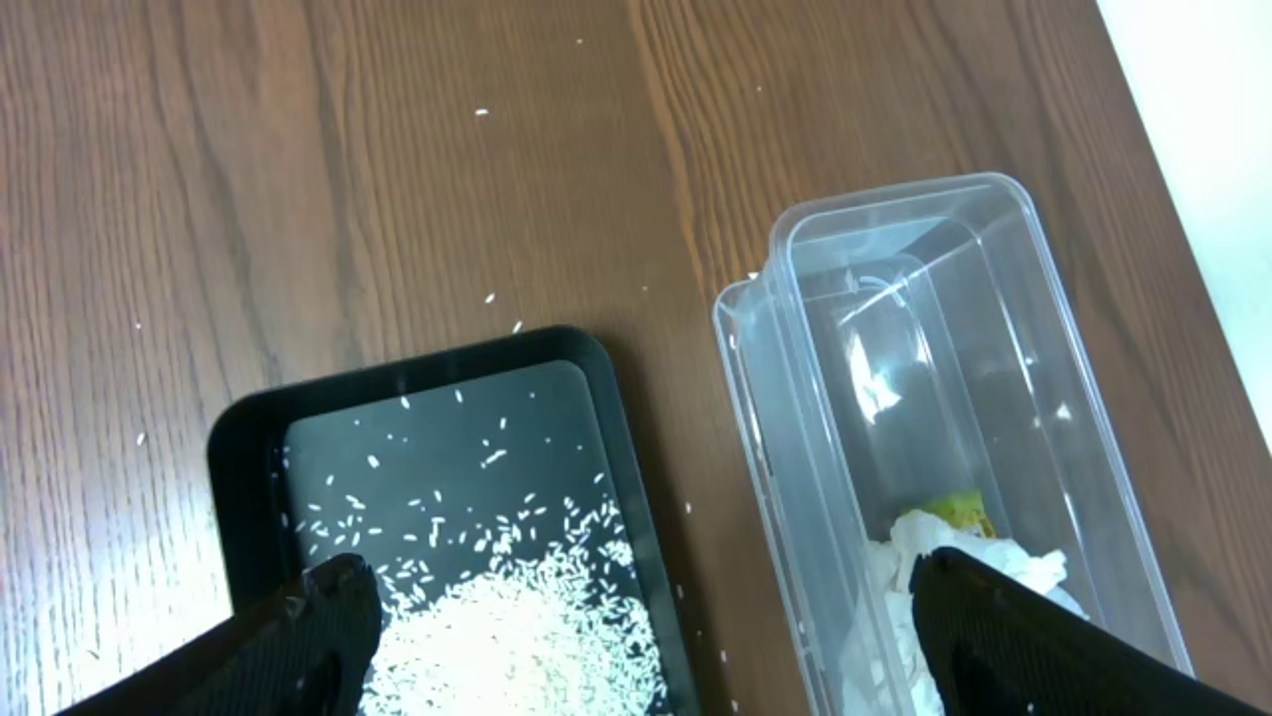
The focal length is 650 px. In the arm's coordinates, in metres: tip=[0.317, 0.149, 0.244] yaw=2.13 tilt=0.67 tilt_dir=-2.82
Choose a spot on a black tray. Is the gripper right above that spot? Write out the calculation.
Black tray: pixel (299, 436)
Going straight down, the gripper lands at: (546, 513)
Offset right in the image ≈ -0.125 m
Offset up in the image ≈ 0.037 m
Image right, in the arm's axes = (cos(yaw), sin(yaw)) = (cos(2.13), sin(2.13)) = (-0.531, 0.848)
Image up, in the arm's axes = (-sin(yaw), cos(yaw)) = (-0.848, -0.531)
Move = offset right × image right + offset up × image up = -0.125 × (-0.531, 0.848) + 0.037 × (-0.848, -0.531) = (0.035, -0.126) m
Goal = tip + move = (0.317, 0.149) + (0.035, -0.126) = (0.352, 0.023) m
Distance to move = √(0.035² + (-0.126)²) = 0.131 m
Lined up (within 0.02 m)? 0.131 ≥ 0.02, so no
